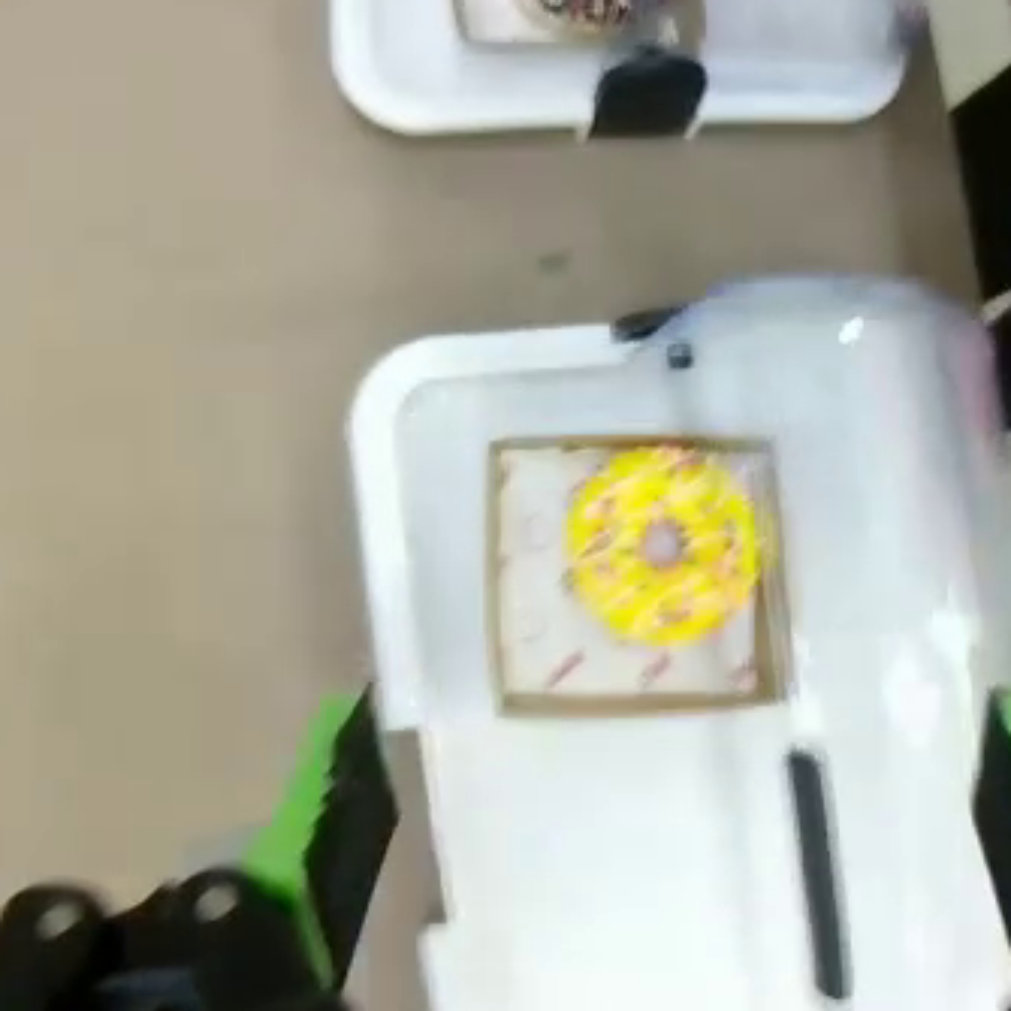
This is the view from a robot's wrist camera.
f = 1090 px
Set the gripper width for the yellow donut at pixel column 662, row 529: how wide is it? Reply in plain English.
=> The breadth of the yellow donut at pixel column 662, row 529 is about 9.0cm.
What's the depth to the yellow donut at pixel column 662, row 529? Reply in plain English.
=> The camera sees the yellow donut at pixel column 662, row 529 at a depth of 50.7cm.
